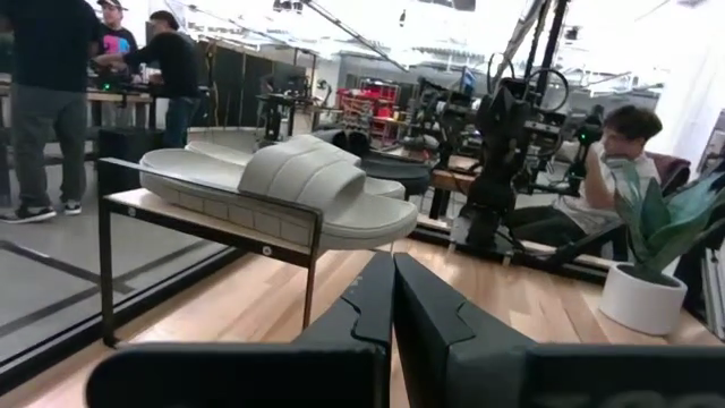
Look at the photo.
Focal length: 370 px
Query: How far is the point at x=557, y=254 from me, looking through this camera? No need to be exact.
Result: 0.71 m.
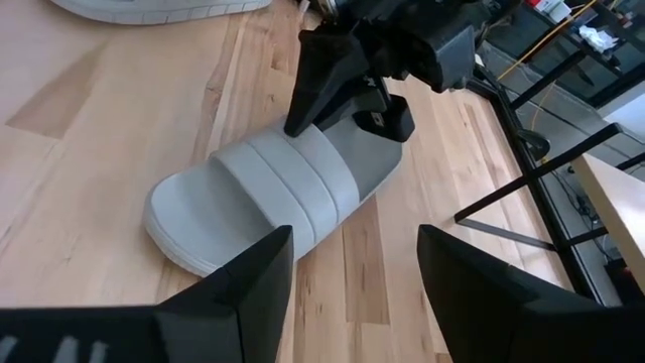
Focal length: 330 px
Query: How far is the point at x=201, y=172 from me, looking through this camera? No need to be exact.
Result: 0.25 m.
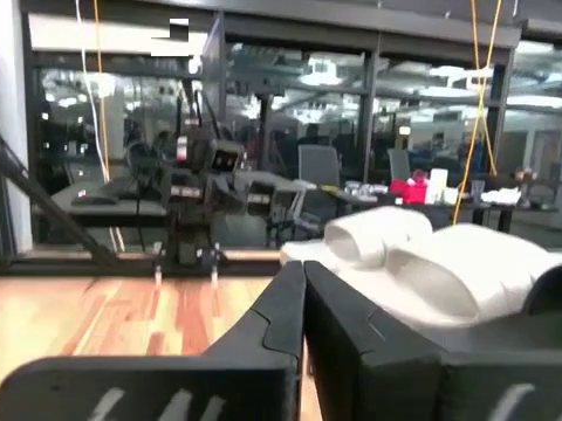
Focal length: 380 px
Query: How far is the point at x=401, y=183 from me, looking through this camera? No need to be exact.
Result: 2.71 m.
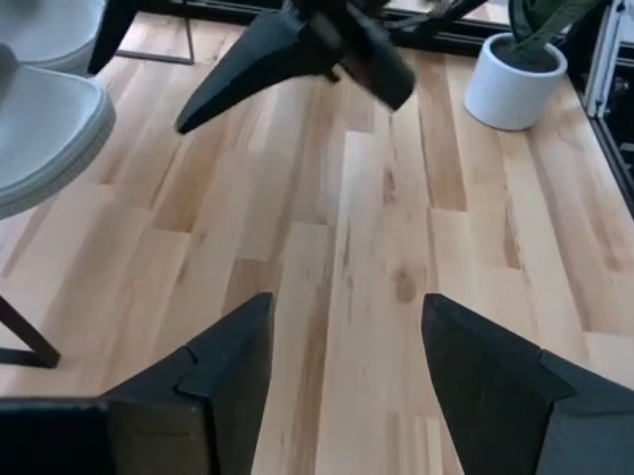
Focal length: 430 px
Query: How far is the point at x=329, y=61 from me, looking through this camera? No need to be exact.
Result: 0.20 m.
